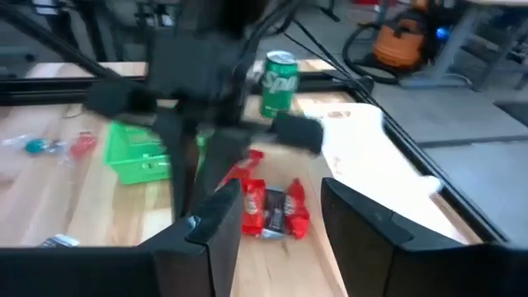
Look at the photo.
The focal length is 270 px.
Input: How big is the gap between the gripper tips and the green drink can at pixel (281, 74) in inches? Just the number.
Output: 15.3
